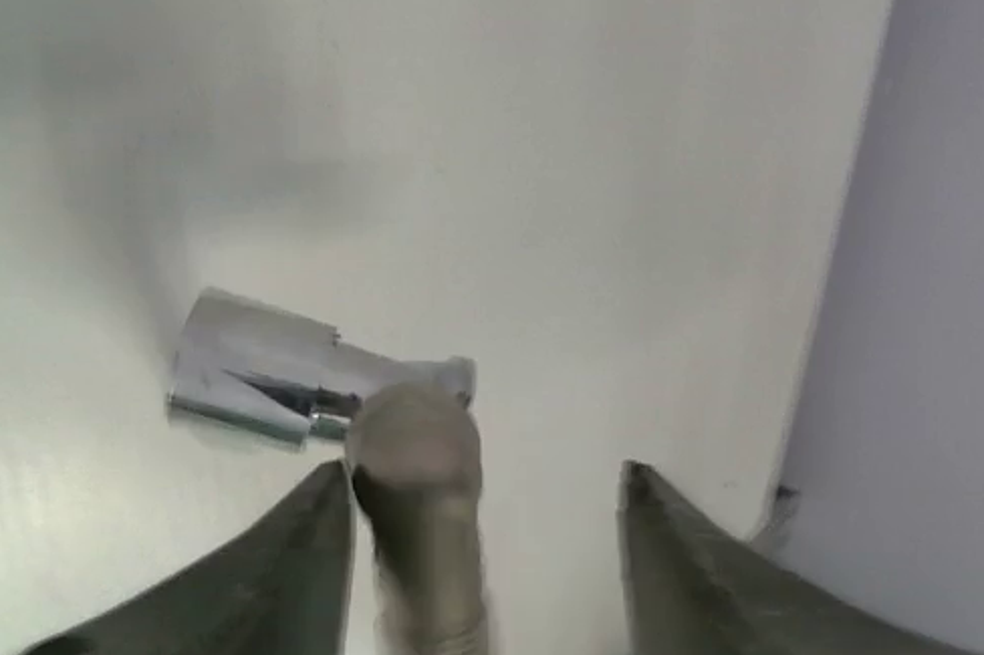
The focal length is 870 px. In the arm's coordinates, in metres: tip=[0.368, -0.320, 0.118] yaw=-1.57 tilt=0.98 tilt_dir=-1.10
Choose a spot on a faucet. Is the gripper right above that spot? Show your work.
Faucet: pixel (327, 398)
Spot straight below the gripper: (311, 403)
Error right in the picture ≈ 0.003 m
Error up in the picture ≈ 0.000 m
Picture right, in the arm's axes = (cos(yaw), sin(yaw)) = (cos(-1.57), sin(-1.57)) = (0.001, -1.000)
Picture up, in the arm's axes = (-sin(yaw), cos(yaw)) = (1.000, 0.001)
Move = error right * picture right + error up * picture up = 0.003 * (0.001, -1.000) + 0.000 * (1.000, 0.001) = (0.000, -0.003) m
New position = tip + move = (0.368, -0.320) + (0.000, -0.003) = (0.368, -0.323) m
Length of the move = sqrt(0.000^2 + (-0.003)^2) = 0.003 m
Lined up (within 0.02 m)? 0.003 < 0.02, so yes
